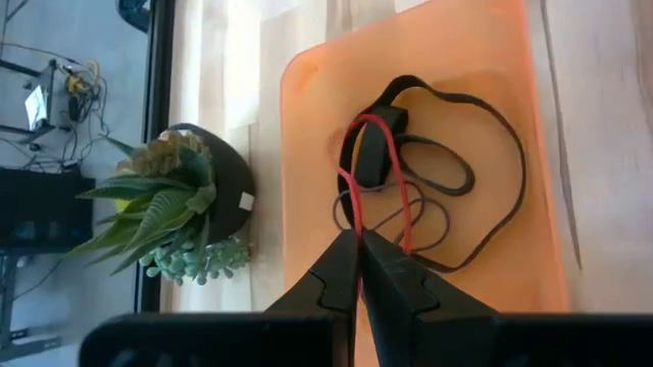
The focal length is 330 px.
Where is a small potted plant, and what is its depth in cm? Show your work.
Pixel: (180, 184)
Edge pixels: (94, 188), (248, 215)
Apparent size = √((248 − 94)² + (215 − 188)²) = 156 px
Actual size ≈ 10.5 cm
Distance = focal length × actual size / apparent size = 330 × 10.5 / 156 = 22.2 cm
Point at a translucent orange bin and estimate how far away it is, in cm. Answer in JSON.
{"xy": [454, 42], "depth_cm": 17.4}
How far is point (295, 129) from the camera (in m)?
0.20
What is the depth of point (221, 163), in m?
0.24
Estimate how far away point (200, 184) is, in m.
0.22
